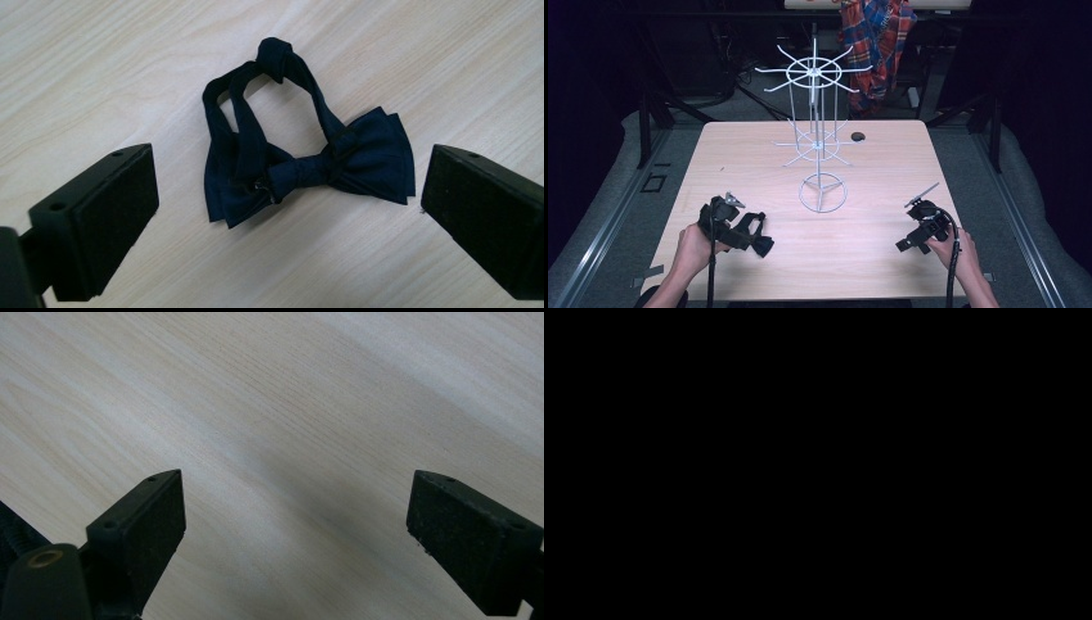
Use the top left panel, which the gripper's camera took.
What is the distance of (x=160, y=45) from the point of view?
0.178 m

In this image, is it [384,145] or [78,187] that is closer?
[78,187]

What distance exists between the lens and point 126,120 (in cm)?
17.3

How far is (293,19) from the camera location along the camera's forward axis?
0.576 feet

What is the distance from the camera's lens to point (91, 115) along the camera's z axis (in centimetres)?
17.4

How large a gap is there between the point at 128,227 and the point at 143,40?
14.5 centimetres

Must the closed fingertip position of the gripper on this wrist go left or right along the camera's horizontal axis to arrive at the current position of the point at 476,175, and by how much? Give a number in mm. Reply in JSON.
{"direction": "right", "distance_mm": 45}

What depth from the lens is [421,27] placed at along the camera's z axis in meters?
0.171

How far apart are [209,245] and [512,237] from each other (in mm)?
137

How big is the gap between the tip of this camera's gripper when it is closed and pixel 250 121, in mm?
47

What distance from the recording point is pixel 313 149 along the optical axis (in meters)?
0.165

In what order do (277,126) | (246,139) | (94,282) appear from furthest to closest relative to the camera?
1. (277,126)
2. (246,139)
3. (94,282)

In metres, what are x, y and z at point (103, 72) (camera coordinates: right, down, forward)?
(-0.108, -0.052, 0.177)

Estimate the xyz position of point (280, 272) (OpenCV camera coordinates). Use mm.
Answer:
(5, 67, 157)

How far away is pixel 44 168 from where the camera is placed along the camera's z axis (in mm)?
171

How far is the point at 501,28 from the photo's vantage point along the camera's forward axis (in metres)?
0.169

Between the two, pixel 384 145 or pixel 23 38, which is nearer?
pixel 384 145

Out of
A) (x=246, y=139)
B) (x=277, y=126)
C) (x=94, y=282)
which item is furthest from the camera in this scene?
(x=277, y=126)

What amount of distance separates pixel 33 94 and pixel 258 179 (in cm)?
16.0

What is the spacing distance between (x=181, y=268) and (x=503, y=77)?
0.221 m

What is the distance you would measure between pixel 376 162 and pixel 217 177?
8.8 cm

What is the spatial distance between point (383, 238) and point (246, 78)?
0.121m

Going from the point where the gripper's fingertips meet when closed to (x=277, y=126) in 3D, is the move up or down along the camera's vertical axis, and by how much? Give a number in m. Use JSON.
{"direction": "up", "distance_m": 0.023}

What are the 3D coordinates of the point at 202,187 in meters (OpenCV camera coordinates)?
(-0.041, 0.020, 0.165)

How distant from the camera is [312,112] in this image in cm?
16.8

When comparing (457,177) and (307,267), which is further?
(307,267)

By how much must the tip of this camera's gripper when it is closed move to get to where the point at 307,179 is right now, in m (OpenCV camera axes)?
(0.009, 0.007, 0.035)
